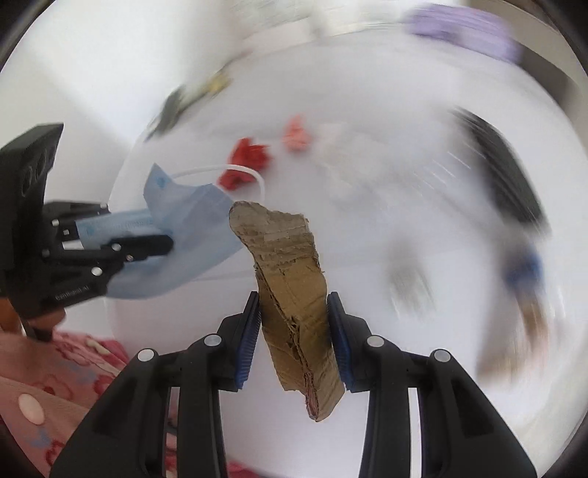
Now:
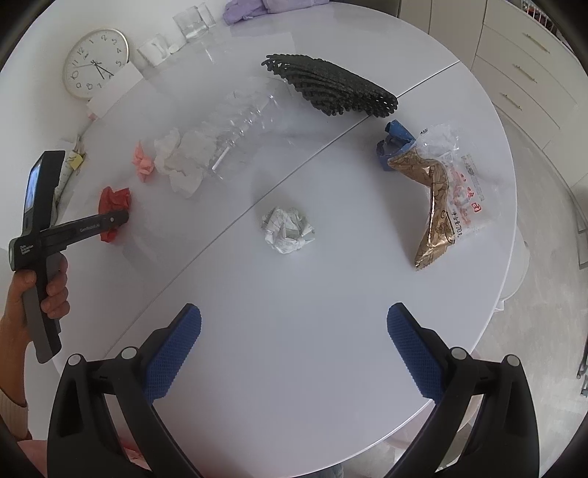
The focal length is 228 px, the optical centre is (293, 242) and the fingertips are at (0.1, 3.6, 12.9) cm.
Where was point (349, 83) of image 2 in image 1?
[523, 194]
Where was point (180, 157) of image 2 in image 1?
[346, 159]
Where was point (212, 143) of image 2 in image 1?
[381, 167]
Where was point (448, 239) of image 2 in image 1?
[512, 372]
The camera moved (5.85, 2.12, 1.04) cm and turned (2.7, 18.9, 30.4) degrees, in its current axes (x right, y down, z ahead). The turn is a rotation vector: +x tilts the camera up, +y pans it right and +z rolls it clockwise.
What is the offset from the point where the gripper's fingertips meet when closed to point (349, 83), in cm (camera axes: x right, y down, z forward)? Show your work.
Match in image 1: (523, 194)
Lens distortion: too large to triangulate
Depth by eye ≈ 17.9 cm
Right of the camera ≈ 5.6 cm
Down from the camera ≈ -15.7 cm
Offset = (right, down, depth) - fingertips = (5.6, -15.7, 17.9) - (0.1, 3.6, 12.9) = (5.5, -19.3, 5.0) cm
Between the fingers? no
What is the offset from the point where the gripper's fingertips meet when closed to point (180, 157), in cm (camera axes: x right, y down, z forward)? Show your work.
Match in image 1: (346, 159)
Lens distortion: too large to triangulate
Depth by eye ≈ 22.8 cm
Right of the camera ≈ -13.1 cm
Down from the camera ≈ -10.0 cm
Offset = (right, down, depth) - fingertips = (-13.1, -10.0, 22.8) - (0.1, 3.6, 12.9) = (-13.2, -13.6, 9.9) cm
Between the fingers? no
